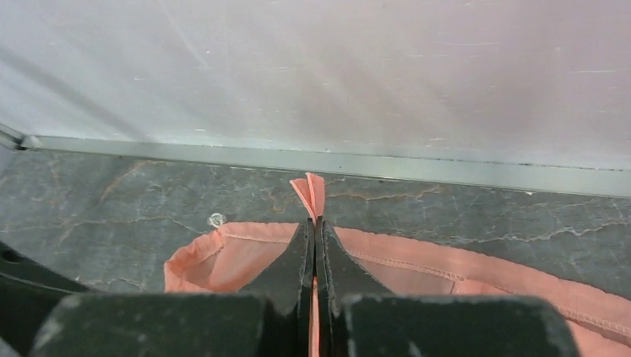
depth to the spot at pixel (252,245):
31.5 centimetres
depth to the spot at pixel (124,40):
28.9 centimetres
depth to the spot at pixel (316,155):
35.1 centimetres
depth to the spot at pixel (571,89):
20.3 centimetres
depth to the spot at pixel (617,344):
19.2 centimetres
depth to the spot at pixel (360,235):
28.6 centimetres
